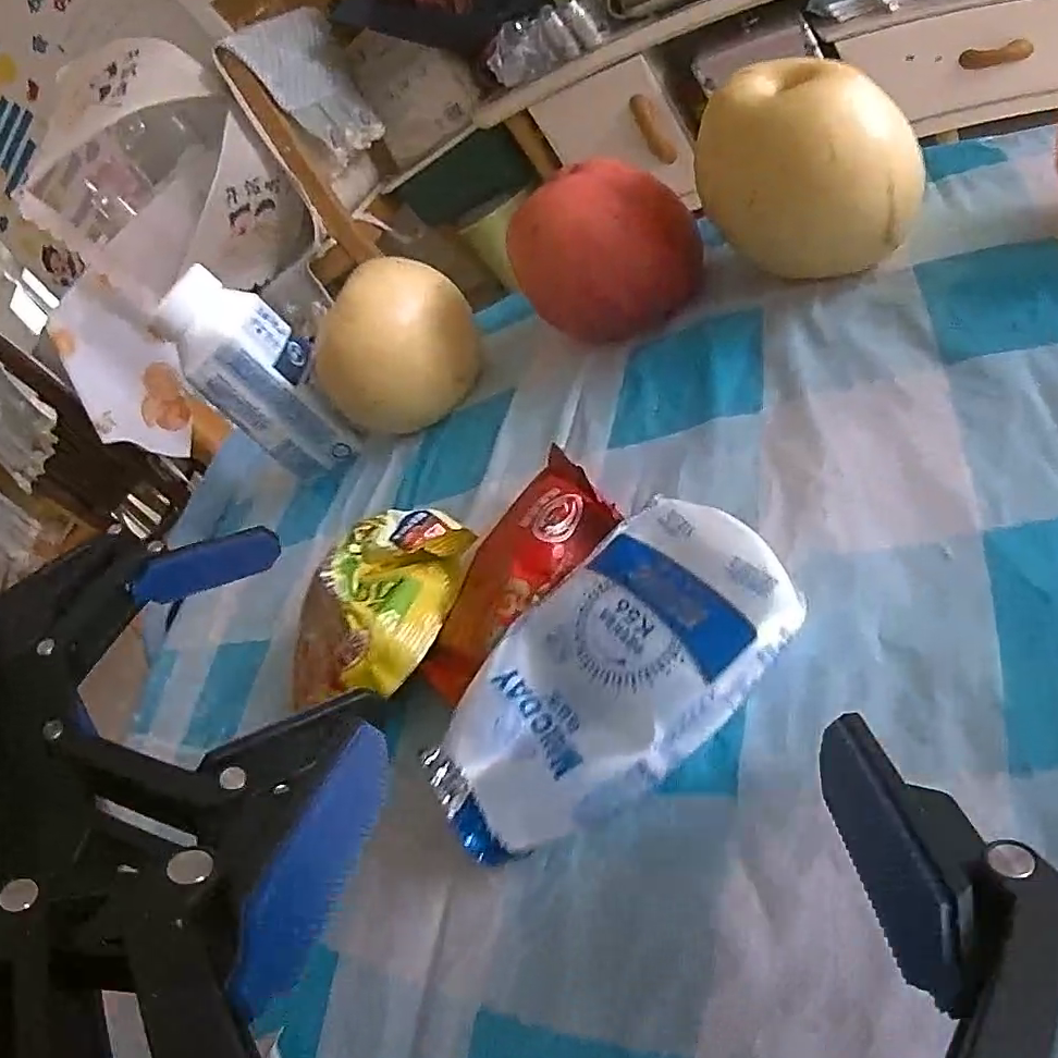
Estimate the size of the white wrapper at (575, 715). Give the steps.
Physical size ~ 9.3 cm
Opposite edges: (453, 831), (762, 540)
Size in the image = sqrt((762 - 453)**2 + (831 - 540)**2) = 424 px
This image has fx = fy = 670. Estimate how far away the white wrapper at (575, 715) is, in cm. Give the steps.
Depth = focal length * physical size / size in the image = 670 * 9.3 / 424 = 14.7 cm
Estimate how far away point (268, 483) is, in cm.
39.5
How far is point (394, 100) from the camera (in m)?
1.142
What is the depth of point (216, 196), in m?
0.920
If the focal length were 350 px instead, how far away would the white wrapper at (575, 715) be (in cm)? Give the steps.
Depth = focal length * physical size / size in the image = 350 * 9.3 / 424 = 7.7 cm
